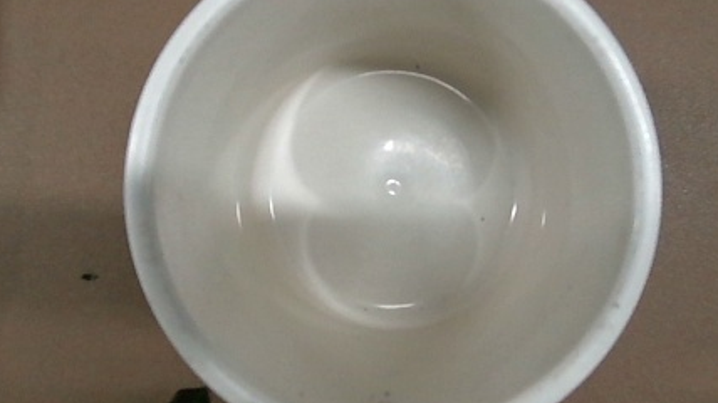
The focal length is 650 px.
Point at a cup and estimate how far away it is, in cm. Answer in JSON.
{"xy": [393, 155], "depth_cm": 20.0}
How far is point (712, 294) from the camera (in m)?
0.204
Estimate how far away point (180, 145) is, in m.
0.135
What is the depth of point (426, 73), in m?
0.197
